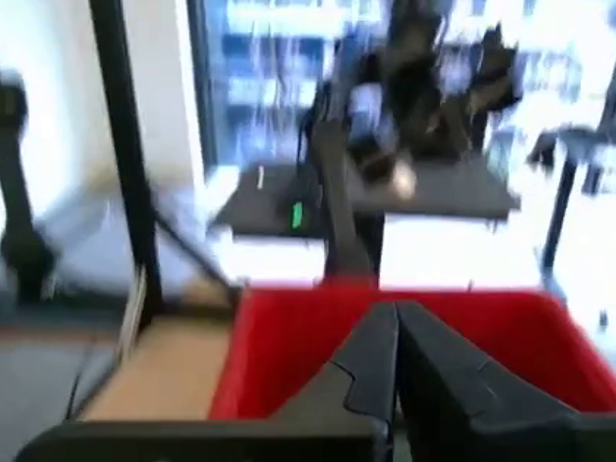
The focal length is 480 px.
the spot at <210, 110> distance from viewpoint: 388 cm
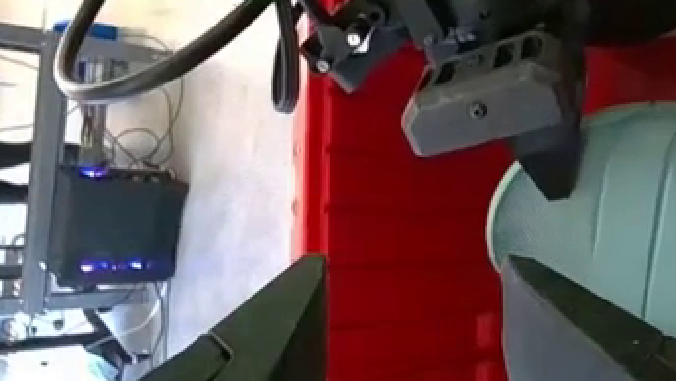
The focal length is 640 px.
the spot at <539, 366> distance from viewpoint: 9 cm
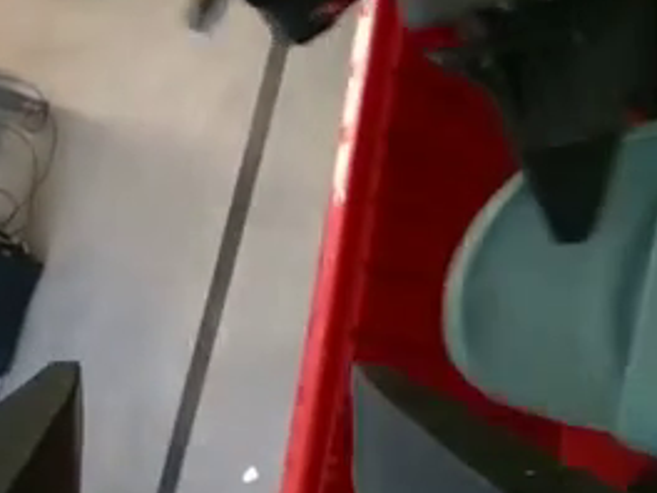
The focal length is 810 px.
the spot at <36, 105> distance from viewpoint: 329 cm
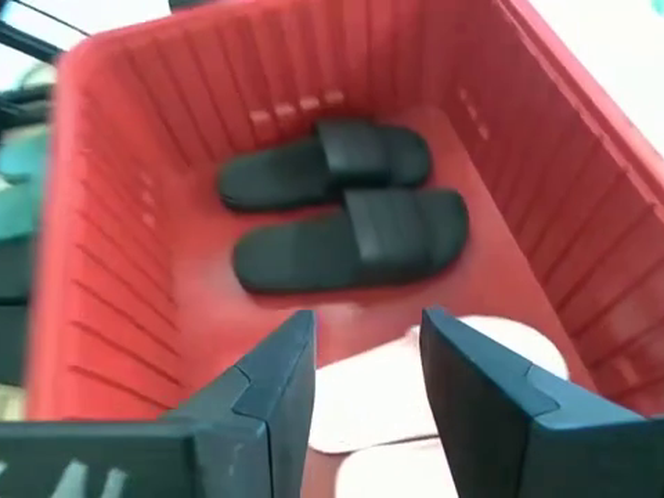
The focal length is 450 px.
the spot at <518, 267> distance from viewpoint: 49 cm
